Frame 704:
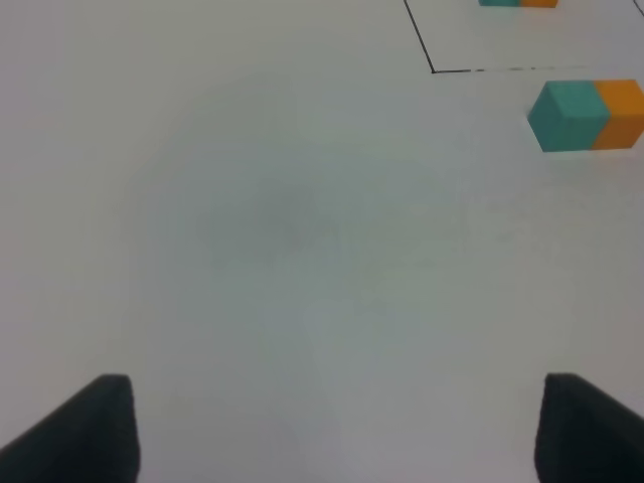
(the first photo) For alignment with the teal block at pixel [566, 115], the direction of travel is right.
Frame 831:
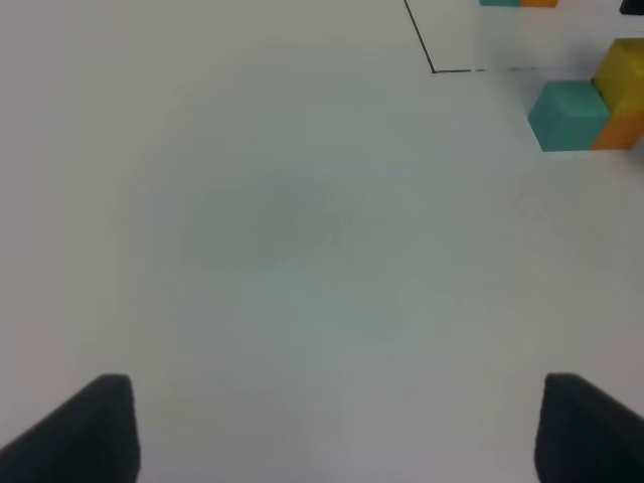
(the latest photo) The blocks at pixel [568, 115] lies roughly 0.41 m from the fingertips.
